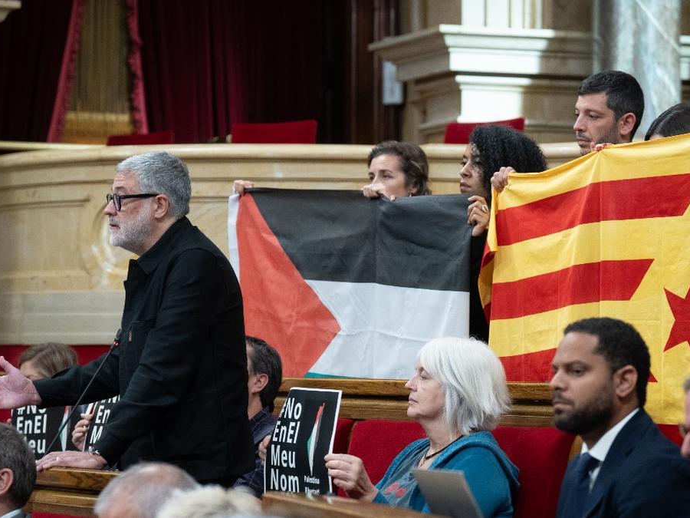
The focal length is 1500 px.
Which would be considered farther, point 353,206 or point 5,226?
point 5,226

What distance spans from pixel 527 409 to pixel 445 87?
18.8 ft

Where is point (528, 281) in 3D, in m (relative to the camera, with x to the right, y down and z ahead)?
(0.57, 0.07, 4.64)

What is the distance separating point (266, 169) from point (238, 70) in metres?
4.79

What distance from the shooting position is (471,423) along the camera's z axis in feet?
12.4

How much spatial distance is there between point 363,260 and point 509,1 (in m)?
4.35

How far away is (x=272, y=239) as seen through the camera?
5.80 metres

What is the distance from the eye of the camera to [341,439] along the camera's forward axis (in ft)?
14.7

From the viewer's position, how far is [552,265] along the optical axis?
15.0 ft

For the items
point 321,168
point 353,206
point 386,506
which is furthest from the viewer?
point 321,168

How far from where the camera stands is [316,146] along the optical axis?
25.2ft

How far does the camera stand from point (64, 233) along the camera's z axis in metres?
8.04

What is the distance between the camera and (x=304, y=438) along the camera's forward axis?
13.2 feet

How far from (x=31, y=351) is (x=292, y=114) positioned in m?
6.94

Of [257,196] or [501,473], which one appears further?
[257,196]

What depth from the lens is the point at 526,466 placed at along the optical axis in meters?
3.75

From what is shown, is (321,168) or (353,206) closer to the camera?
(353,206)

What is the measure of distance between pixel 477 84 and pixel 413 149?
3.86 m

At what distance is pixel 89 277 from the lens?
795 centimetres

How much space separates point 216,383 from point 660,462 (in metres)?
1.23

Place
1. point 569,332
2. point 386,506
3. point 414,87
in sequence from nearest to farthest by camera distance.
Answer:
point 386,506 → point 569,332 → point 414,87

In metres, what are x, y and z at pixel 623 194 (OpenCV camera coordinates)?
(0.80, -0.19, 4.33)

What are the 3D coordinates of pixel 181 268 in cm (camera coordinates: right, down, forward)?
(-41, 2, 380)
